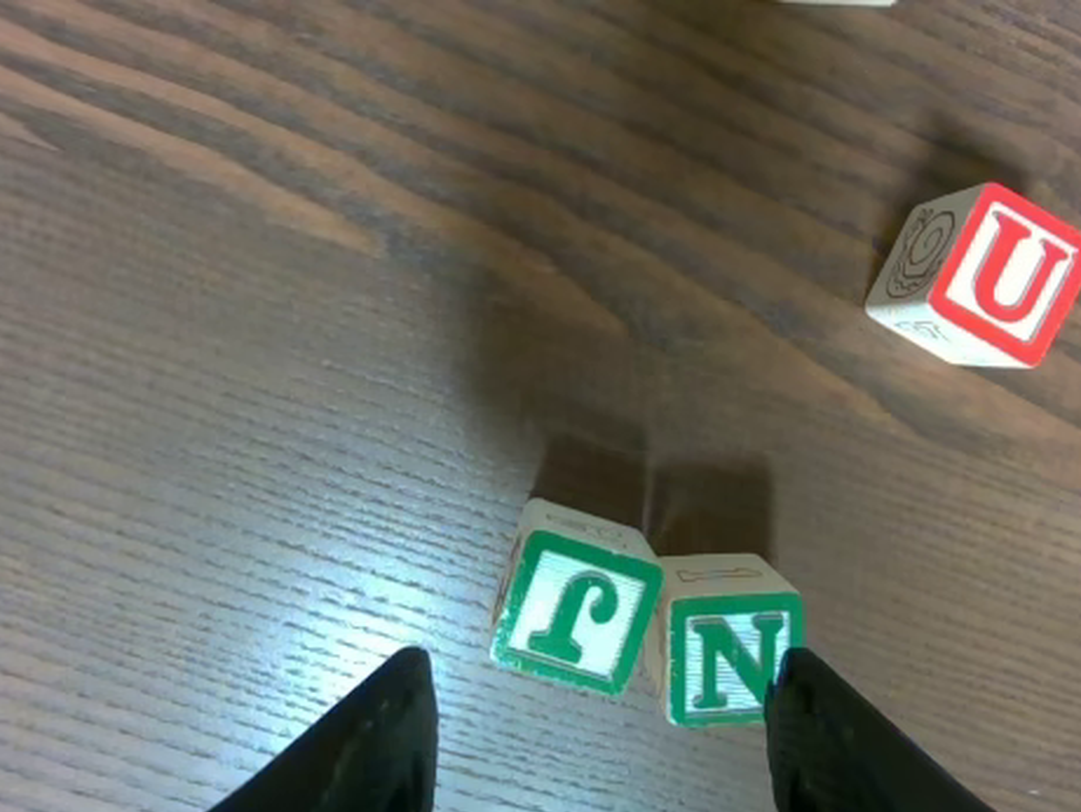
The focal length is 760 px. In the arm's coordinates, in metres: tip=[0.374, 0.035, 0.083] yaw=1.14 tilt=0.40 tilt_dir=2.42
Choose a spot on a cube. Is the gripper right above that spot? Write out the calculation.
Cube: pixel (578, 597)
Going straight down, the gripper lands at: (553, 566)
Gap right in the image ≈ 0.005 m
Gap up in the image ≈ -0.006 m
Image right, in the arm's axes = (cos(yaw), sin(yaw)) = (cos(1.14), sin(1.14)) = (0.418, 0.909)
Image up, in the arm's axes = (-sin(yaw), cos(yaw)) = (-0.909, 0.418)
Move = gap right × image right + gap up × image up = 0.005 × (0.418, 0.909) + (-0.006) × (-0.909, 0.418) = (0.008, 0.002) m
Goal = tip + move = (0.374, 0.035) + (0.008, 0.002) = (0.382, 0.037) m
Length of the move = √(0.008² + 0.002²) = 0.008 m
Lined up (within 0.02 m)? 0.008 < 0.02, so yes
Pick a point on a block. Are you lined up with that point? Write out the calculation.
Block: pixel (990, 266)
Going straight down, the gripper lands at: (553, 566)
Gap right in the image ≈ 0.092 m
Gap up in the image ≈ 0.063 m
Image right, in the arm's axes = (cos(yaw), sin(yaw)) = (cos(1.14), sin(1.14)) = (0.418, 0.909)
Image up, in the arm's axes = (-sin(yaw), cos(yaw)) = (-0.909, 0.418)
Move = gap right × image right + gap up × image up = 0.092 × (0.418, 0.909) + 0.063 × (-0.909, 0.418) = (-0.019, 0.110) m
Goal = tip + move = (0.374, 0.035) + (-0.019, 0.110) = (0.355, 0.145) m
Length of the move = √((-0.019)² + 0.110²) = 0.112 m
Lined up (within 0.02 m)? 0.112 ≥ 0.02, so no
